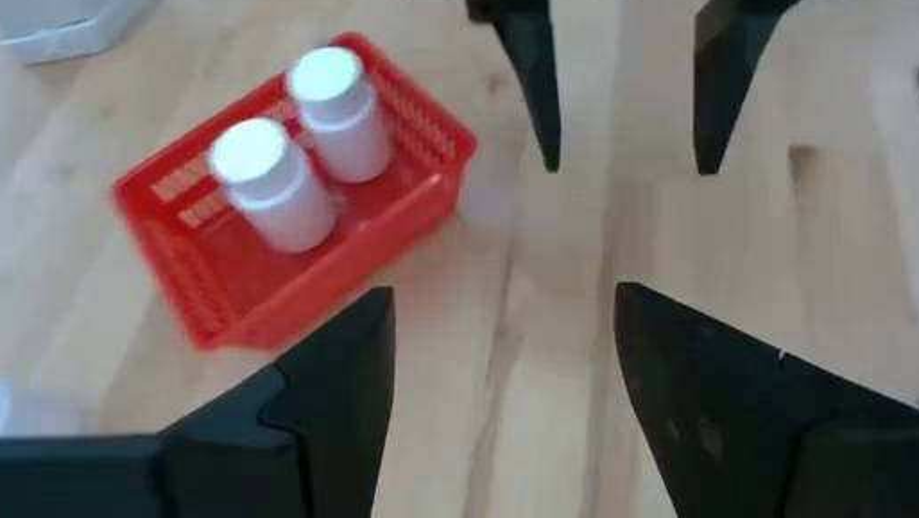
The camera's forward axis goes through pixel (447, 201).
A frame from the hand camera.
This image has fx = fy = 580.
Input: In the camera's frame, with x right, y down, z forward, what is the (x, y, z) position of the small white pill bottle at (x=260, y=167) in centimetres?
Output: (-8.4, -1.5, 25.9)
